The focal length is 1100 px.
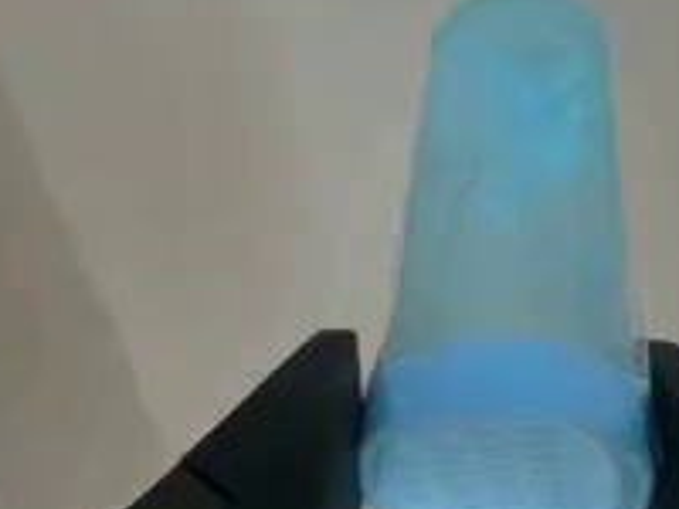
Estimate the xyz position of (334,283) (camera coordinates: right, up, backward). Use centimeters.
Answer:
(-0.1, -0.5, -20.1)

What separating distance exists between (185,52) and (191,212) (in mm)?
33

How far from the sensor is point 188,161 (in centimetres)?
18.8

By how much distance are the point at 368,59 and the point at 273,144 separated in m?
0.024

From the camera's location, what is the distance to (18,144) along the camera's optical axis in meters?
0.192

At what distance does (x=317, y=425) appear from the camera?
8.4 cm

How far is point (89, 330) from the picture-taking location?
221mm

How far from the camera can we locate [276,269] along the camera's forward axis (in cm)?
20.1

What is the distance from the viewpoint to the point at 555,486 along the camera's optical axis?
0.088 meters

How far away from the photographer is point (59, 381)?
9.16 inches

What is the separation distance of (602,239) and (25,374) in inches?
6.34

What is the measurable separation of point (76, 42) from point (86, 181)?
0.028m

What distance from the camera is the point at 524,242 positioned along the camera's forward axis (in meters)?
0.097

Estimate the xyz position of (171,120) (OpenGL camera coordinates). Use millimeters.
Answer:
(-27, 22, -183)

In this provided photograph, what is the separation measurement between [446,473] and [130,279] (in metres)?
0.131

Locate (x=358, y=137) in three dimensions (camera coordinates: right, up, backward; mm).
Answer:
(3, 19, -179)

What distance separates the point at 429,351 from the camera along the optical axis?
88 mm
